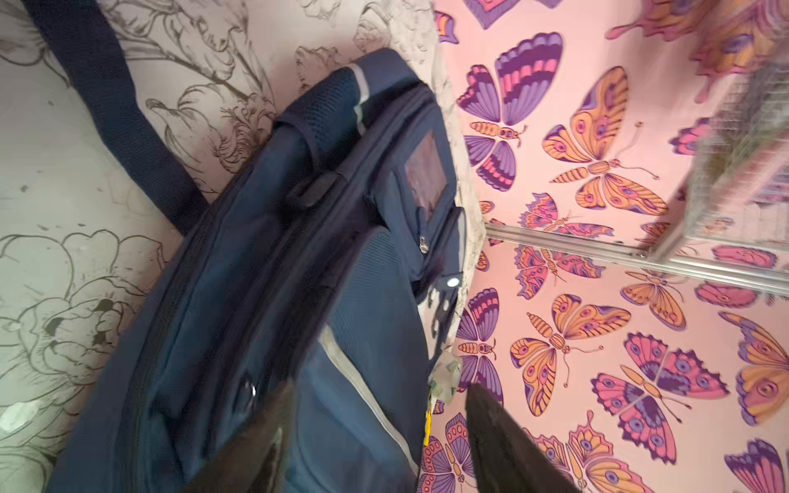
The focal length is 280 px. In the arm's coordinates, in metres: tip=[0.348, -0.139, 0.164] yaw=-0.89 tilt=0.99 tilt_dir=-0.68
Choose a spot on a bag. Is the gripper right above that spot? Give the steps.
Bag: at (209, 411)
Going straight down, the gripper lands at: (213, 307)
Offset right in the picture ≈ -0.018 m
Offset up in the picture ≈ -0.042 m
Picture right, in the arm's axes = (cos(yaw), sin(yaw)) = (cos(-0.89), sin(-0.89)) = (0.629, -0.777)
Picture up, in the arm's axes = (-sin(yaw), cos(yaw)) = (0.777, 0.629)
Move = offset right · picture right + offset up · picture up = -0.018 · (0.629, -0.777) + (-0.042) · (0.777, 0.629) = (-0.044, -0.012) m
Goal = tip + move = (0.348, -0.139) + (-0.044, -0.012) = (0.304, -0.151) m
Length of the move = √((-0.044)² + (-0.012)²) = 0.046 m
Lined up (within 0.02 m)? 0.046 ≥ 0.02, so no
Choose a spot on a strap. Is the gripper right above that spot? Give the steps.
Strap: at (78, 33)
Going straight down, the gripper lands at: (213, 307)
Offset right in the picture ≈ -0.017 m
Offset up in the picture ≈ 0.124 m
Picture right, in the arm's axes = (cos(yaw), sin(yaw)) = (cos(-0.89), sin(-0.89)) = (0.629, -0.777)
Picture up, in the arm's axes = (-sin(yaw), cos(yaw)) = (0.777, 0.629)
Move = offset right · picture right + offset up · picture up = -0.017 · (0.629, -0.777) + 0.124 · (0.777, 0.629) = (0.086, 0.091) m
Goal = tip + move = (0.348, -0.139) + (0.086, 0.091) = (0.434, -0.048) m
Length of the move = √(0.086² + 0.091²) = 0.125 m
Lined up (within 0.02 m)? 0.125 ≥ 0.02, so no
